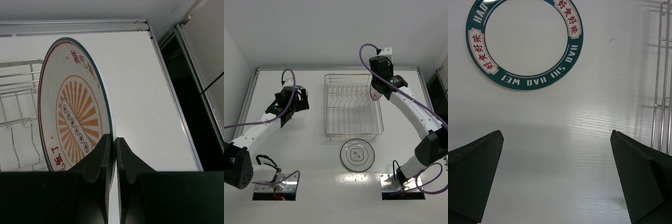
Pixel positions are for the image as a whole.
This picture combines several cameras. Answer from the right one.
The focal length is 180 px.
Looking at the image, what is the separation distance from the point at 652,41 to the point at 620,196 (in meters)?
0.27

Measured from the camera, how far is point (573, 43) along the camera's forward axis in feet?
0.99

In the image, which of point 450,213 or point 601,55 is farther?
point 601,55

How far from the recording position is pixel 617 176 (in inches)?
11.64

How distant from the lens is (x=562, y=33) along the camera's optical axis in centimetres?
30.3

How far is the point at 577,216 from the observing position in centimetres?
28.8

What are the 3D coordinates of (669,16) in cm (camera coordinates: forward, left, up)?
(31.8, -19.4, 17.0)

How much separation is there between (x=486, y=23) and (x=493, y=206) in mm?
288

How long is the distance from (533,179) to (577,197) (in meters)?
0.08

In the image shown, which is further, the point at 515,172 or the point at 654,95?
the point at 654,95

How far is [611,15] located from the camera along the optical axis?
31.1 centimetres

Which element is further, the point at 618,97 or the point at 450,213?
the point at 618,97

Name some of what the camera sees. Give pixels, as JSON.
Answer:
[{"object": "green ring sticker", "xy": [523, 42]}]

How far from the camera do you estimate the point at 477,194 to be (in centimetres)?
10.6

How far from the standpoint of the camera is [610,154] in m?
0.30

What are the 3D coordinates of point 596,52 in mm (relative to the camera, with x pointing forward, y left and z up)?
(305, -61, 100)

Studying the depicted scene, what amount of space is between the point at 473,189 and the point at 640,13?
35.7 centimetres

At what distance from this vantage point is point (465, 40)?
0.29m
